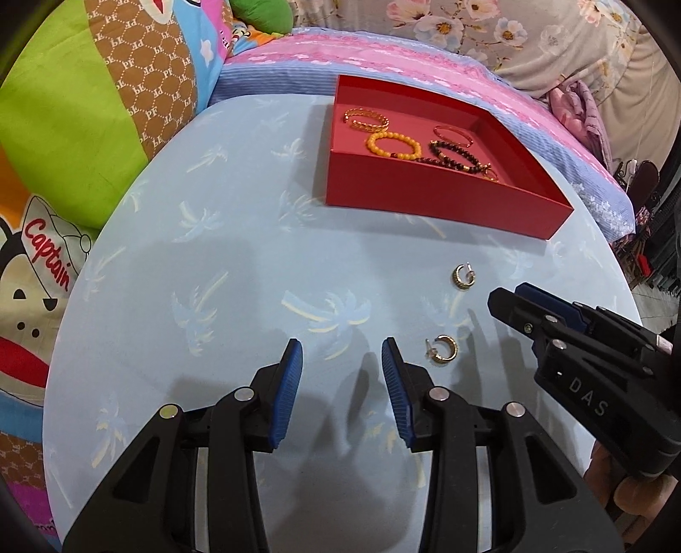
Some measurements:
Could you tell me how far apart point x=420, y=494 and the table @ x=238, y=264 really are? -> Estimated: 177 millimetres.
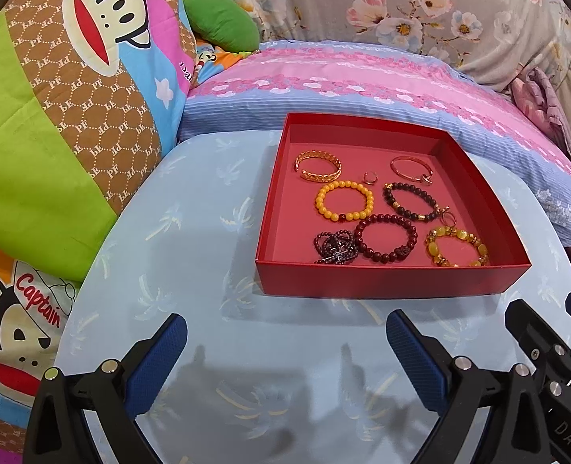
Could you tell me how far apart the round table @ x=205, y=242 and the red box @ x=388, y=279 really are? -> Estimated: 169 millimetres.
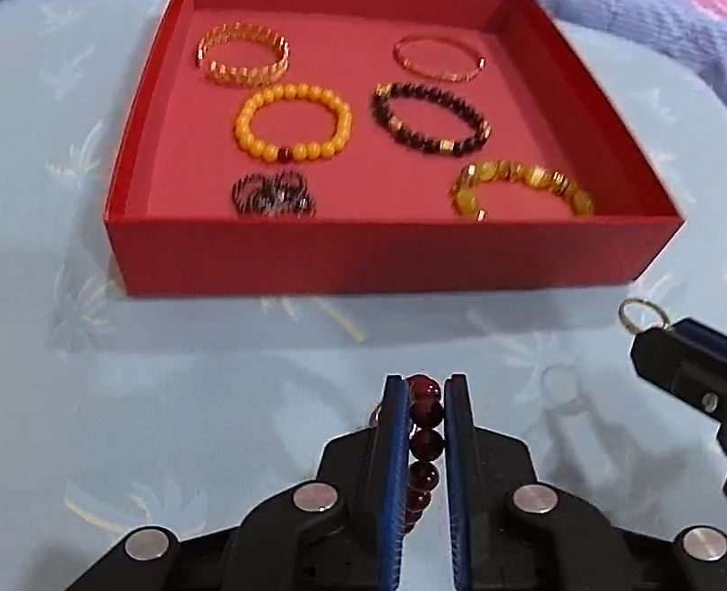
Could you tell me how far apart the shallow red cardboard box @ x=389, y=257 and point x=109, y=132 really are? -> Estimated: 170 millimetres.
